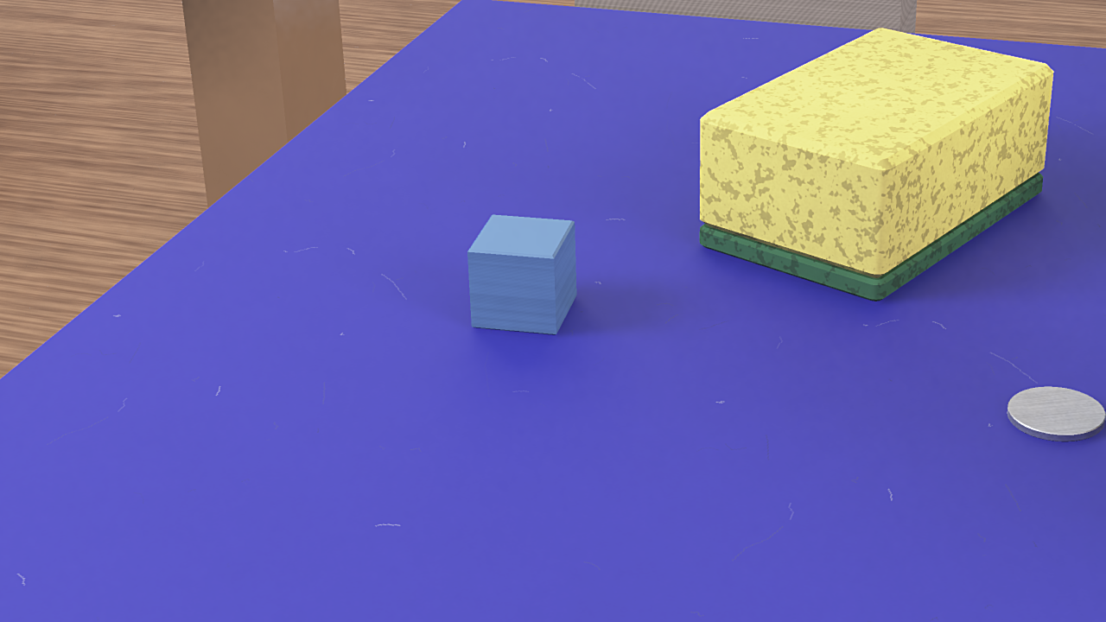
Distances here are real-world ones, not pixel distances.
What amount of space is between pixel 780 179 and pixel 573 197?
7.8 centimetres

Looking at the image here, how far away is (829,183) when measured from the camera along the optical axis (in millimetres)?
458

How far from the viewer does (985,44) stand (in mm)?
631

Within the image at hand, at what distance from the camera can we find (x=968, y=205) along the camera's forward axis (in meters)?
0.485

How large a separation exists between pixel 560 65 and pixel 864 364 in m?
0.224

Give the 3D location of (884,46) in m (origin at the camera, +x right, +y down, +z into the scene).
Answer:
(0.093, -0.074, 0.519)

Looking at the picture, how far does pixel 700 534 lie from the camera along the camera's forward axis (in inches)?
14.78

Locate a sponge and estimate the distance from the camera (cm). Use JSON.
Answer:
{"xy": [873, 160], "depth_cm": 44.9}

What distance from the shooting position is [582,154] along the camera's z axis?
1.822ft

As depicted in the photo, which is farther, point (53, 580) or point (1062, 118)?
point (1062, 118)

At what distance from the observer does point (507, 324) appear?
1.491 ft

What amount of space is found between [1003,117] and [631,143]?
0.395ft

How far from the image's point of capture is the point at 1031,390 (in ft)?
1.373

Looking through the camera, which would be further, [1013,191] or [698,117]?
[698,117]

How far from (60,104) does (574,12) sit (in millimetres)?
1869

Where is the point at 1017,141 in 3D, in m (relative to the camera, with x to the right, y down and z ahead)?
(0.124, -0.045, 0.497)

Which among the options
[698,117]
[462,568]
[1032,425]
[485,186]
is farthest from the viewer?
[698,117]

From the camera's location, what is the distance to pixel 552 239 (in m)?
0.451
